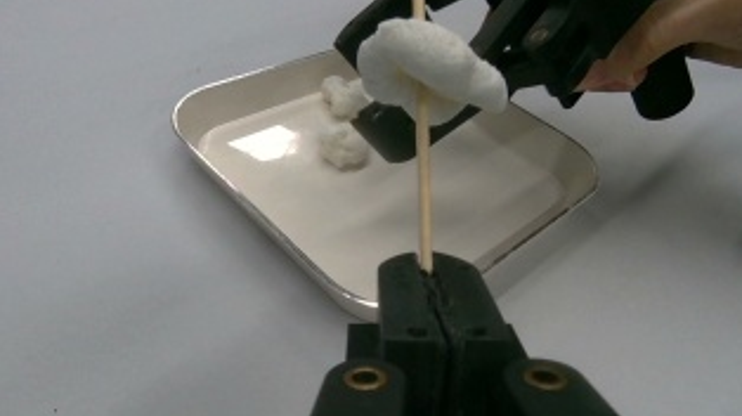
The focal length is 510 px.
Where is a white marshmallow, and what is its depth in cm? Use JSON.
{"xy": [341, 143], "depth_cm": 22.6}
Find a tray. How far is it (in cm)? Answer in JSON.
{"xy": [513, 173], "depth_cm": 24.9}
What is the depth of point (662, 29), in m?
0.180
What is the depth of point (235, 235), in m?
0.200
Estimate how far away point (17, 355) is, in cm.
15.5
